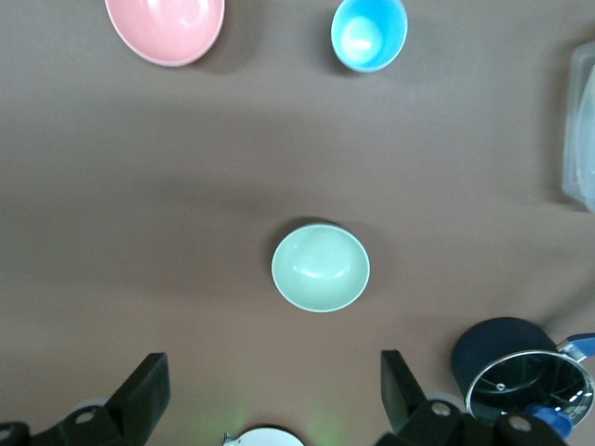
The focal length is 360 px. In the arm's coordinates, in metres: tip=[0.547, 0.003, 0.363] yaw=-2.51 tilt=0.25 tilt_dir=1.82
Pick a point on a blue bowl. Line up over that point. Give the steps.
Blue bowl: at (368, 30)
Spot straight below the gripper: (313, 180)
Offset right in the picture ≈ 0.066 m
Offset up in the picture ≈ 0.185 m
Picture right, in the arm's axes = (cos(yaw), sin(yaw)) = (cos(-2.51), sin(-2.51)) = (-0.807, -0.590)
Picture up, in the arm's axes = (-sin(yaw), cos(yaw)) = (0.590, -0.807)
Move = offset right × picture right + offset up × picture up = 0.066 × (-0.807, -0.590) + 0.185 × (0.590, -0.807) = (0.056, -0.188) m
Goal = tip + move = (0.547, 0.003) + (0.056, -0.188) = (0.603, -0.185) m
Length of the move = √(0.056² + (-0.188)²) = 0.196 m
Lined up already (within 0.02 m)? 0.196 ≥ 0.02, so no
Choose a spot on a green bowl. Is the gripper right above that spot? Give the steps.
Green bowl: at (321, 264)
Spot straight below the gripper: (313, 180)
Offset right in the picture ≈ 0.013 m
Offset up in the picture ≈ -0.130 m
Picture right, in the arm's axes = (cos(yaw), sin(yaw)) = (cos(-2.51), sin(-2.51)) = (-0.807, -0.590)
Picture up, in the arm's axes = (-sin(yaw), cos(yaw)) = (0.590, -0.807)
Move = offset right × picture right + offset up × picture up = 0.013 × (-0.807, -0.590) + (-0.130) × (0.590, -0.807) = (-0.087, 0.097) m
Goal = tip + move = (0.547, 0.003) + (-0.087, 0.097) = (0.460, 0.100) m
Length of the move = √((-0.087)² + 0.097²) = 0.130 m
Lined up (within 0.02 m)? 0.130 ≥ 0.02, so no
